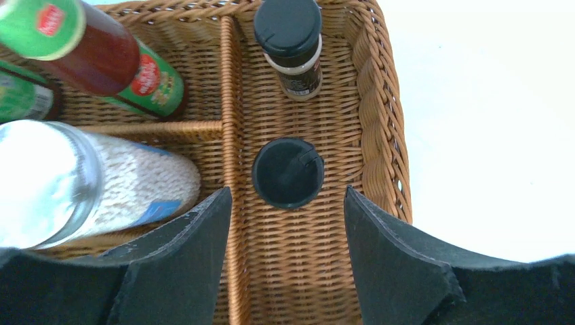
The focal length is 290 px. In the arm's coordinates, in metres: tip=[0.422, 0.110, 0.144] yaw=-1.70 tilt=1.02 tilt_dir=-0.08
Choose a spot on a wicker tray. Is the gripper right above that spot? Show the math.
Wicker tray: at (286, 275)
Where the gripper would land: (288, 195)
Offset right in the image ≈ -0.012 m
Offset up in the image ≈ -0.069 m
Image right, in the arm's axes = (cos(yaw), sin(yaw)) = (cos(-1.70), sin(-1.70)) = (-0.129, -0.992)
Image up, in the arm's axes = (-sin(yaw), cos(yaw)) = (0.992, -0.129)
Move = offset right × image right + offset up × image up = -0.012 × (-0.129, -0.992) + (-0.069) × (0.992, -0.129) = (-0.067, 0.021) m
Goal = tip + move = (0.422, 0.110) + (-0.067, 0.021) = (0.355, 0.131) m
Length of the move = √((-0.067)² + 0.021²) = 0.070 m
Lined up (within 0.02 m)? 0.070 ≥ 0.02, so no
